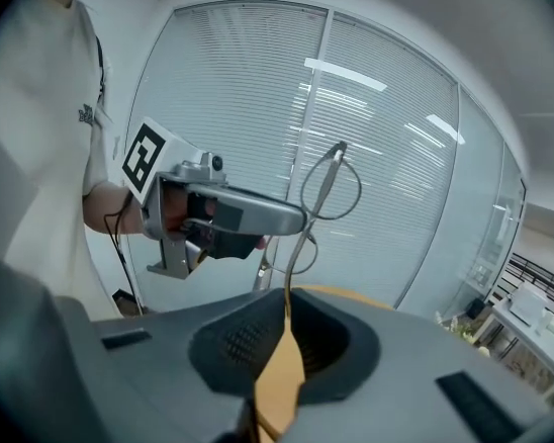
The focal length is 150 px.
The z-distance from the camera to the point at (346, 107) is 60 centimeters.
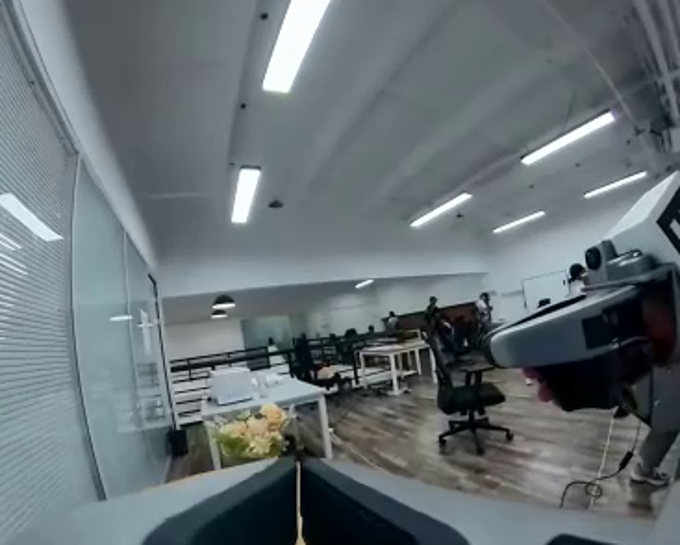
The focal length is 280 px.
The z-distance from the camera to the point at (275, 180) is 422 centimeters.
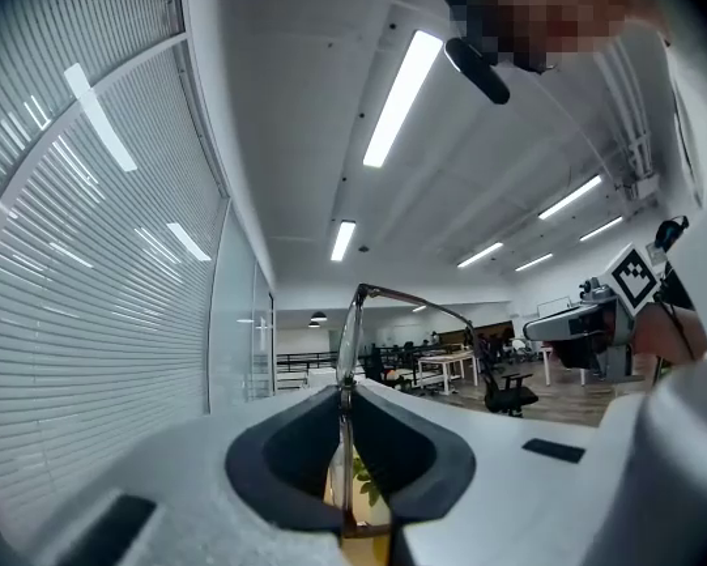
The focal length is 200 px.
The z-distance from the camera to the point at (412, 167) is 273 centimeters.
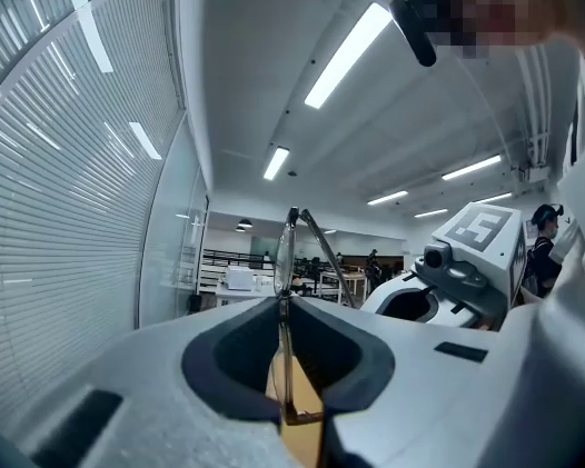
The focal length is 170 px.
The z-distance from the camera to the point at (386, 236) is 580 centimeters.
